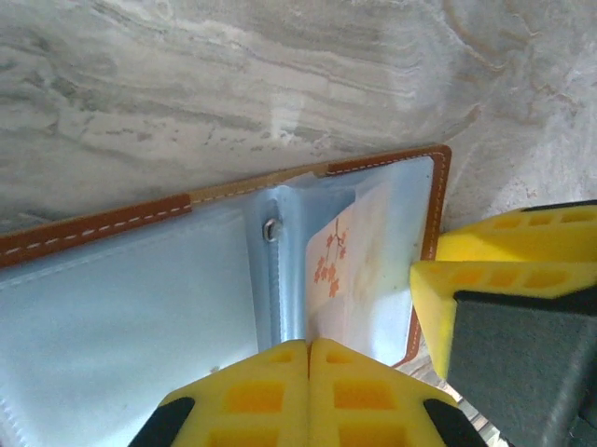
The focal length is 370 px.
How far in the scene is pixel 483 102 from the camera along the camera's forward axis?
0.480 ft

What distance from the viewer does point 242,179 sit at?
97 millimetres

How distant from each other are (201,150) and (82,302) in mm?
44

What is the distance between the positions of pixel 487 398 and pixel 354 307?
49 millimetres

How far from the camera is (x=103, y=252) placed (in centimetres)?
8.0

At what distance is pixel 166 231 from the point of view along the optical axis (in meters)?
0.087

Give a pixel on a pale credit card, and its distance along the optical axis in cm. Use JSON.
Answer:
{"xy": [359, 270], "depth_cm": 12.8}

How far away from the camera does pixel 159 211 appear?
86 millimetres

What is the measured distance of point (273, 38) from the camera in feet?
0.289

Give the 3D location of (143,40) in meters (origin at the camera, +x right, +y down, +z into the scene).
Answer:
(-0.032, -0.037, 0.073)

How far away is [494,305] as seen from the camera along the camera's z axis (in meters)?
0.099

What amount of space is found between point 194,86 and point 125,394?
79mm

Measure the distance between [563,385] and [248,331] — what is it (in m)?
0.086

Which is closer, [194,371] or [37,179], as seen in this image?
[37,179]

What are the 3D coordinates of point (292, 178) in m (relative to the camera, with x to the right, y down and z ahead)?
(-0.003, -0.013, 0.104)

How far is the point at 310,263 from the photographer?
10.5 cm

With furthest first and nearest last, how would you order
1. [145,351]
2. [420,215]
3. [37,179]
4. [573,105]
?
[573,105]
[420,215]
[145,351]
[37,179]

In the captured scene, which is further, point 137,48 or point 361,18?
point 361,18
